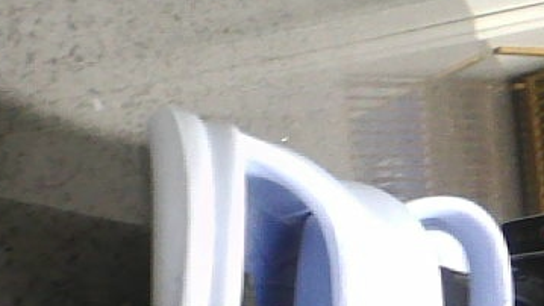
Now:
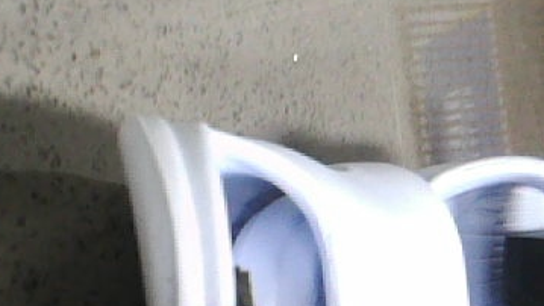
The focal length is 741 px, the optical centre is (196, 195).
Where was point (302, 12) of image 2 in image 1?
[275, 84]
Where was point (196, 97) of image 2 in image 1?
hidden
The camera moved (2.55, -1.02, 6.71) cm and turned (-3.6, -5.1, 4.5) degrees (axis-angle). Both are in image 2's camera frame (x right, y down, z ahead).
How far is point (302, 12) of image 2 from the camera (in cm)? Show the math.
Match in image 1: (275, 84)
Lens distortion: small
With the camera's turn undone = (275, 84) rotated by (3.6, 5.1, -4.5) degrees = (333, 25)
Disparity in x = 333 - 302 = 31 px
Pixels from centre = 333 - 196 = 137 px
Depth = (focal length * move right - pixels from centre * move ahead) / disparity = (741 * 2.55 - 137 * 6.71) / 31 = (1889.55 - 919.27) / 31 = 970.28 / 31 = 31.3 cm
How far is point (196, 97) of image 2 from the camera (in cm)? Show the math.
Match in image 1: hidden, so can't triangulate
Estimated depth ≈ 23.4 cm
